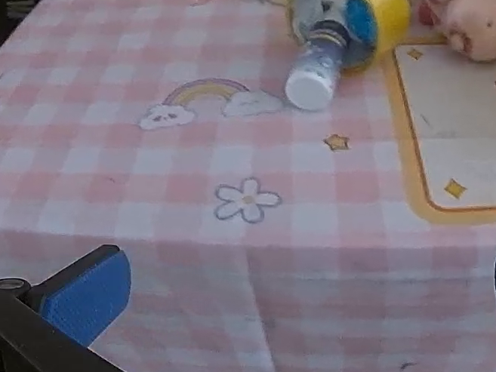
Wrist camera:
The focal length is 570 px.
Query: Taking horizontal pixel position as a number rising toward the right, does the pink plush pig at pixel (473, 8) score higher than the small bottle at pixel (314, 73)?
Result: Yes
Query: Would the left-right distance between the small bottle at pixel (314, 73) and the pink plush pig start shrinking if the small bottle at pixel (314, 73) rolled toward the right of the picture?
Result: Yes
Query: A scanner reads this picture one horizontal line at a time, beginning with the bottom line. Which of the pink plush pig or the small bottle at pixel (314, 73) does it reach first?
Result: The small bottle
